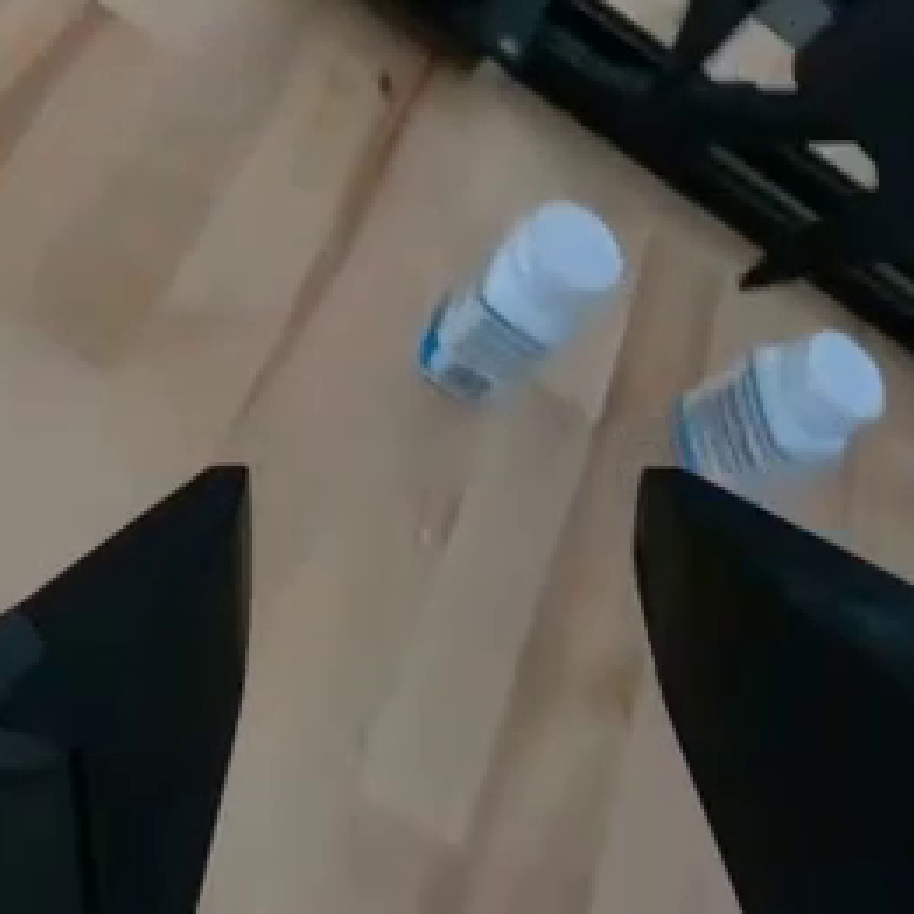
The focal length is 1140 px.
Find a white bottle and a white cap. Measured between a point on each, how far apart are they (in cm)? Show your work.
White bottle: pixel (523, 306), depth ~ 41.2 cm
White cap: pixel (824, 369), depth ~ 43.5 cm
Difference in the image plane ~ 12.2 cm
Depth difference = 43.5 - 41.2 = 2.3 cm
Total distance = sqrt(difference in the image plane**2 + depth difference**2) = sqrt(12.2**2 + 2.3**2) = 12.4 cm
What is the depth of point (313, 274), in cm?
46.1
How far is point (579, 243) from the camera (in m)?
0.412
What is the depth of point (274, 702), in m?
0.369
